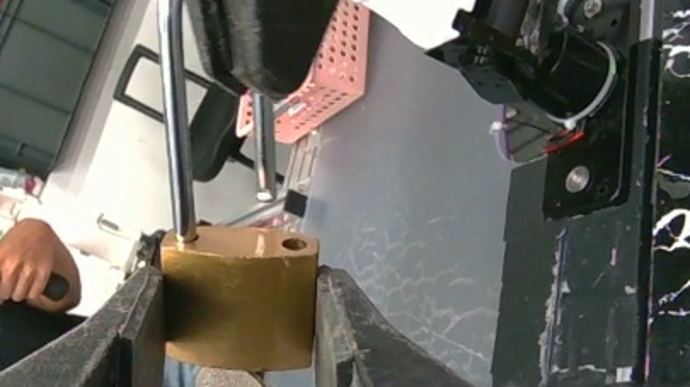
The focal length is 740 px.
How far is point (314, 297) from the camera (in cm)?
14.2
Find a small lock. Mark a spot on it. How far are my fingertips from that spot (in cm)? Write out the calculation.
Where the fingertips would meet: pixel (241, 281), depth ≈ 14.9 cm
Small lock: pixel (241, 275), depth ≈ 13.8 cm
Forward = object depth - fingertip depth = 13.8 - 14.9 = -1.1 cm
Right of the fingertips ≈ 0.0 cm
Down from the fingertips ≈ -0.2 cm
Distance = sqrt(forward^2 + right^2 + down^2) = sqrt((-1.1)^2 + 0.0^2 + (-0.2)^2) = 1.1 cm
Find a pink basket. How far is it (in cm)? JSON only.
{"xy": [331, 91], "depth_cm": 90.9}
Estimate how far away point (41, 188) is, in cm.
225.9
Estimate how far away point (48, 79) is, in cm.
232.4
